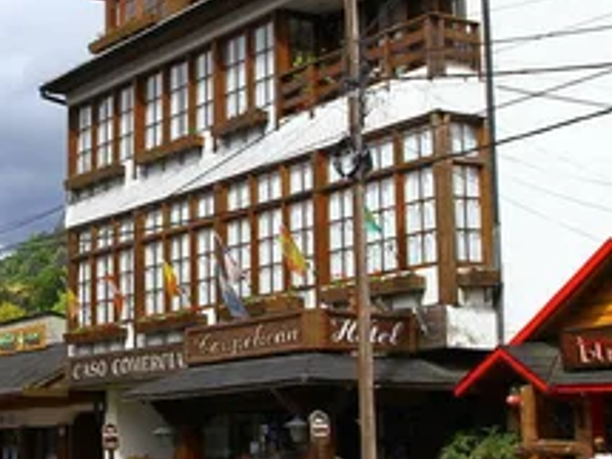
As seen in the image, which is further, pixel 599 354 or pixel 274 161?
pixel 274 161

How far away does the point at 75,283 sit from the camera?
32664 millimetres

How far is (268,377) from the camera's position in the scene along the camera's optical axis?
21.8 m

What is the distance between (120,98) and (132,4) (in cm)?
248

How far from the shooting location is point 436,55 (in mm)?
23132

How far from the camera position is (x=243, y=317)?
82.4 ft

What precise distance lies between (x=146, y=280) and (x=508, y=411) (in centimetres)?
1014

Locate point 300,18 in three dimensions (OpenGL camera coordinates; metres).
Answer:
(-0.14, 4.21, -26.91)

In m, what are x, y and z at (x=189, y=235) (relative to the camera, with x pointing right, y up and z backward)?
(-2.54, -0.12, -28.74)

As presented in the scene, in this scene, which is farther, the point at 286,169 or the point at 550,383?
the point at 286,169

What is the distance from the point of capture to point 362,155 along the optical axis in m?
19.8

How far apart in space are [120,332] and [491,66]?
11466 millimetres

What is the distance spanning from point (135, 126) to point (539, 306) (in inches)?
453

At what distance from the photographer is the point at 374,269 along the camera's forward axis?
24.0 m

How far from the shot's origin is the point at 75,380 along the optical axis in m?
31.0

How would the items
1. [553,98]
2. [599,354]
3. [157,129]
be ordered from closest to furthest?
1. [599,354]
2. [553,98]
3. [157,129]

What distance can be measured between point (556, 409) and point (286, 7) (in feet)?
31.4

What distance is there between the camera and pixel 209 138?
92.9 feet

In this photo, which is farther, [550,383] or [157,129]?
[157,129]

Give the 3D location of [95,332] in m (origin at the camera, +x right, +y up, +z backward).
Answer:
(-5.02, -2.45, -31.23)

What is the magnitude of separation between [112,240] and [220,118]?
5161 mm

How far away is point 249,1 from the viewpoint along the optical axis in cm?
2712

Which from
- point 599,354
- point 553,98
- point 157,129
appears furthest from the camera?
point 157,129
